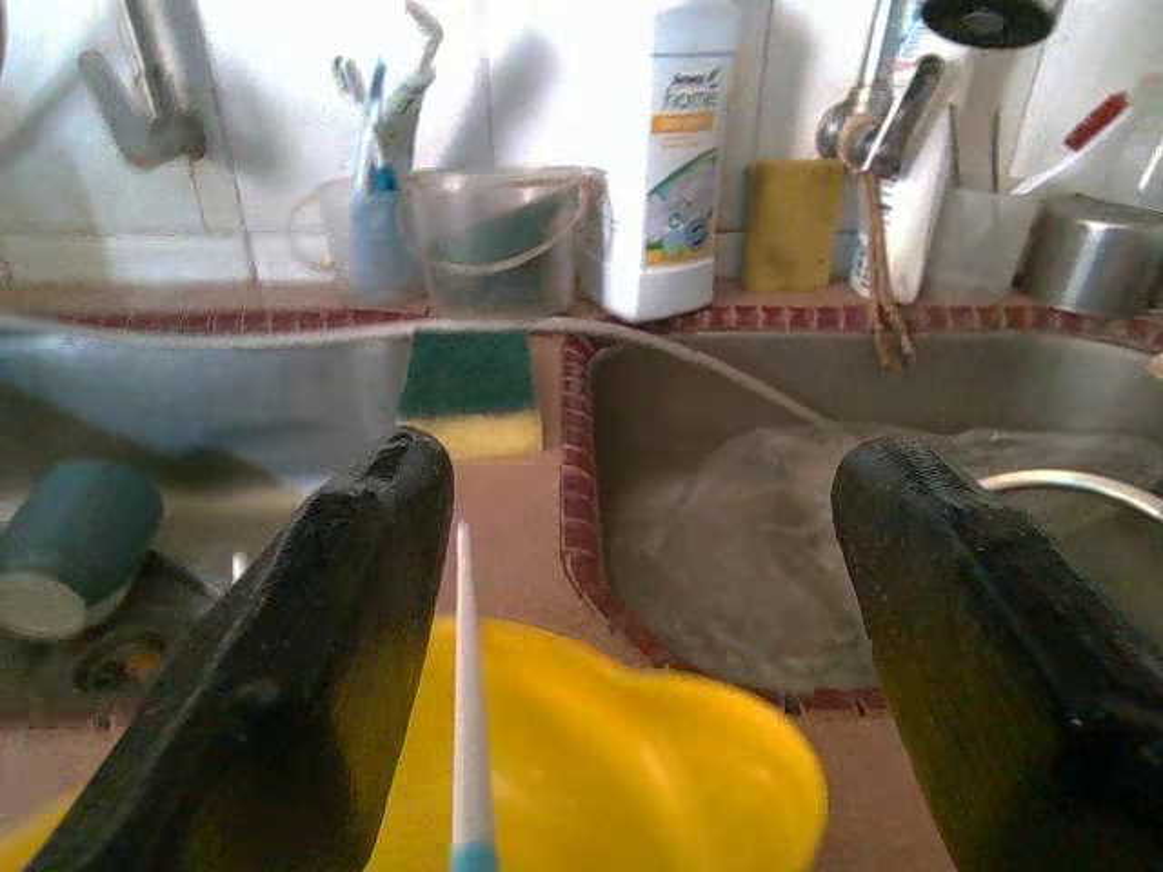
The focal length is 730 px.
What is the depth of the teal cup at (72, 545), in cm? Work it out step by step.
Actual size ≈ 11.6 cm
Opposite edges: (26, 639), (113, 464)
Size in pixels = sqrt((113 - 26)^2 + (639 - 464)^2) = 195 px
Distance = focal length * actual size / size in pixels = 730 * 11.6 / 195 = 43.4 cm
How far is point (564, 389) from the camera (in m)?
0.417
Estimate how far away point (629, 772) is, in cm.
15.9
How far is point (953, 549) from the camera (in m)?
0.072
